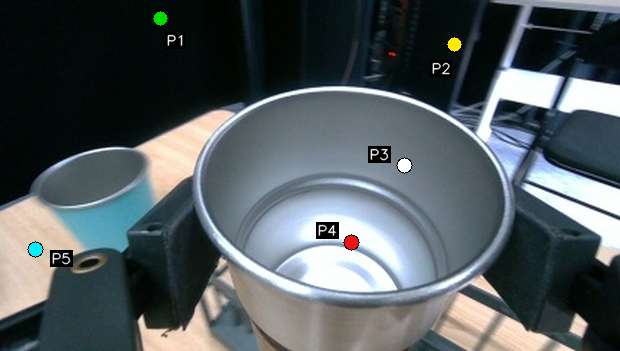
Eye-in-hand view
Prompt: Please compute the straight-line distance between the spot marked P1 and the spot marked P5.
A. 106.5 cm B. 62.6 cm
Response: A

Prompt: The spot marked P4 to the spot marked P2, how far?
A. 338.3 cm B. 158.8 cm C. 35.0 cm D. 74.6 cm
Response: B

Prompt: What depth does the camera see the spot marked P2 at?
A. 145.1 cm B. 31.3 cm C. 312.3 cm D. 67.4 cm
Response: A

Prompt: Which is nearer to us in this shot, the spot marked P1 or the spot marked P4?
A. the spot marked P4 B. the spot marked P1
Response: A

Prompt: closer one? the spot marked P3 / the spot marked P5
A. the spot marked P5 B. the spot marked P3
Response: B

